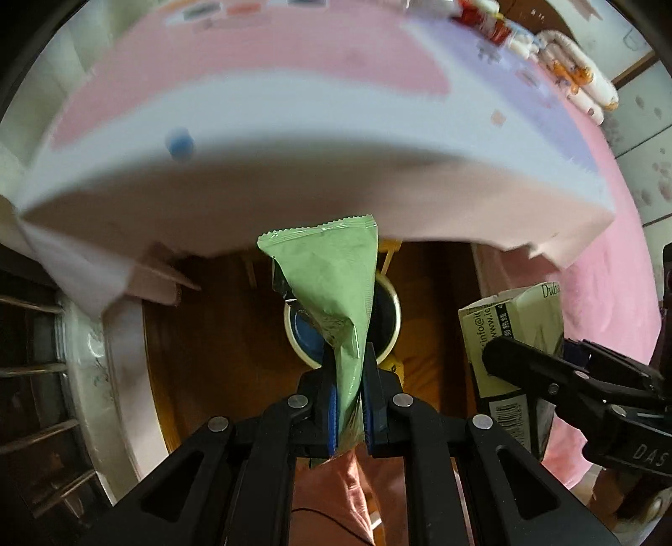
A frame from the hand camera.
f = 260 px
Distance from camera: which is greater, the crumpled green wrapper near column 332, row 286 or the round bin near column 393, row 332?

round bin

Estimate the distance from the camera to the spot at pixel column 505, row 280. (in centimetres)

45.6

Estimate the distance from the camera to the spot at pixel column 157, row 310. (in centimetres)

59.0

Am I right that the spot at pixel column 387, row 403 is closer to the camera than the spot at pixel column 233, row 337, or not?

yes

